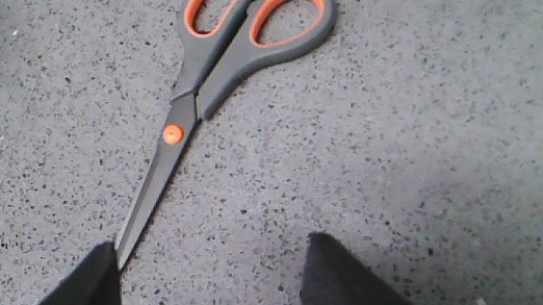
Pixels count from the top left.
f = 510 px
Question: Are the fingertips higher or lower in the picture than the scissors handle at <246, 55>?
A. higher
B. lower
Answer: B

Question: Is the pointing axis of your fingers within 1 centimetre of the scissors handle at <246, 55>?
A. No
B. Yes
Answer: A

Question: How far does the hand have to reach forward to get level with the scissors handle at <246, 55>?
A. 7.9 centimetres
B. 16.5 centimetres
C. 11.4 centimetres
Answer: B

